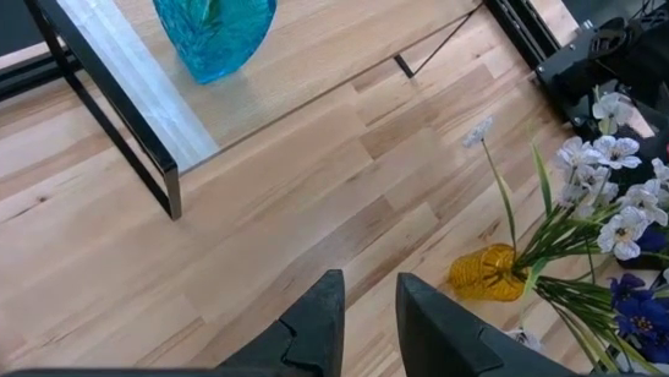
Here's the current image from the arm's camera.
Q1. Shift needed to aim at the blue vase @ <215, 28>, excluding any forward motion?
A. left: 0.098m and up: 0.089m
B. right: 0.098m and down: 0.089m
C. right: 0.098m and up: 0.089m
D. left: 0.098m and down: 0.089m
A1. A.

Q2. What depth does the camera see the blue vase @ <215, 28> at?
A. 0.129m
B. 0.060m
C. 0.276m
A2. C.

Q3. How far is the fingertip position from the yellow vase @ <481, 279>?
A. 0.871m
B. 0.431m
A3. B.

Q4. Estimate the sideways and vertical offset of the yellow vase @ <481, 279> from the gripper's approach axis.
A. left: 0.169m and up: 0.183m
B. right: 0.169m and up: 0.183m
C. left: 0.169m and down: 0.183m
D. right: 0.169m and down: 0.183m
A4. D.

